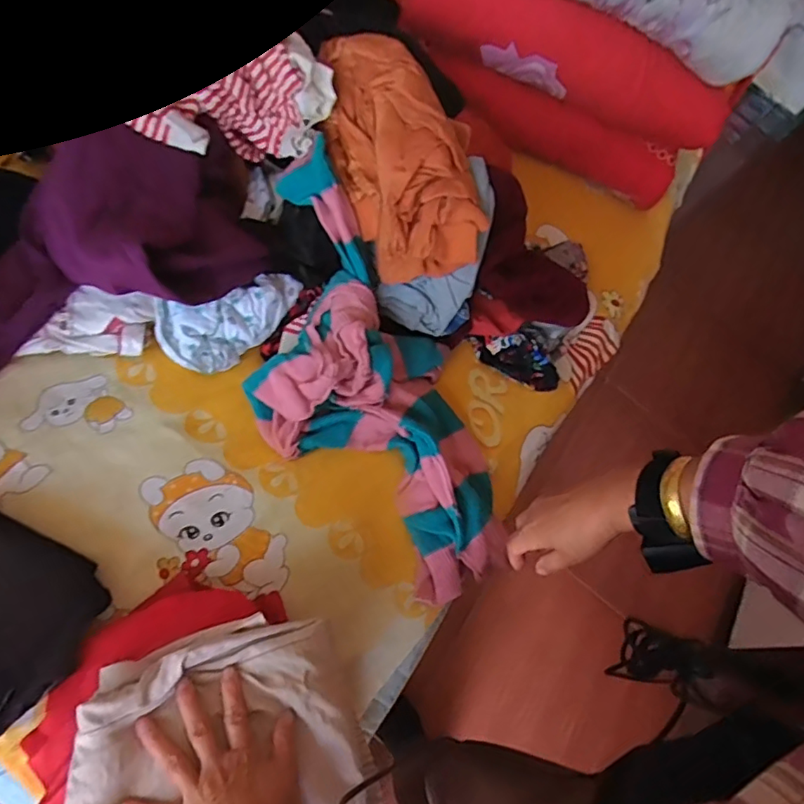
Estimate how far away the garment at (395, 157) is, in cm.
75.7
